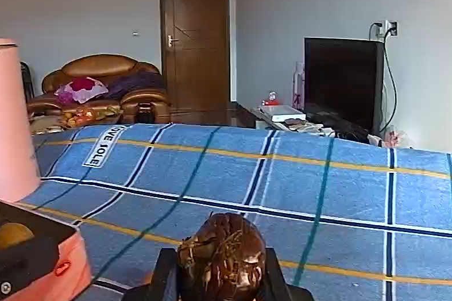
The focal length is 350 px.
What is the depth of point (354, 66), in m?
1.592
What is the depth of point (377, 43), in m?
1.383
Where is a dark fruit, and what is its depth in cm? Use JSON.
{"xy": [221, 273], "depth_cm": 9.6}
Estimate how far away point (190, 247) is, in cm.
10.6
